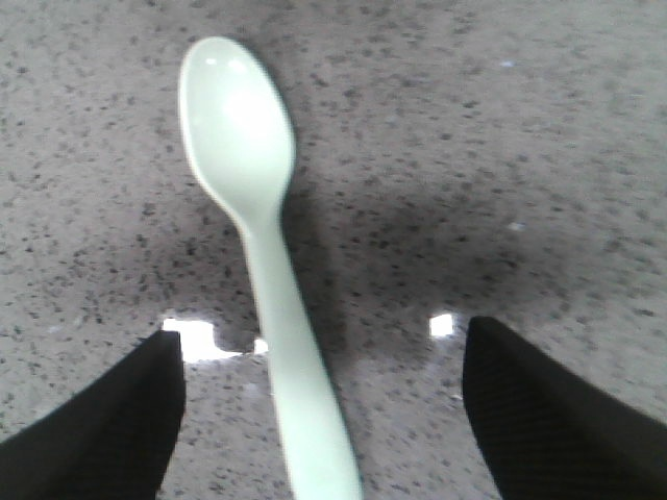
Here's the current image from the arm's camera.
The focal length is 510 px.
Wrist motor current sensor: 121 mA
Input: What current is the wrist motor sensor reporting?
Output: The wrist motor current sensor reads 121 mA.
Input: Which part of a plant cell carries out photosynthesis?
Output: The chloroplast
Input: What's the depth of the spot at pixel x=412, y=464 in this frame? Give it in centimeters. Number only.
Output: 18.4
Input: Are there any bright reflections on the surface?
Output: Yes, a few bright white glare spots
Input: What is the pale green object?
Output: A spoon
Input: Compute the depth of the spoon located at x=241, y=136 in camera coordinates. Give it in centimeters. Number only.
Output: 16.5
Input: Is the distance from the camera to the spot at pixel x=163, y=470 greater than the distance to the spot at pixel x=356, y=93? Return a boolean.
Output: False
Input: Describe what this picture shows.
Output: A pale green spoon lies on a speckled grey surface, with two dark gripper fingers at the lower edges of the view.
Input: For the log: distance between the spot at pixel x=599, y=293 and the spoon located at x=241, y=136? Give it in centimeters. Number only.
Output: 13.3
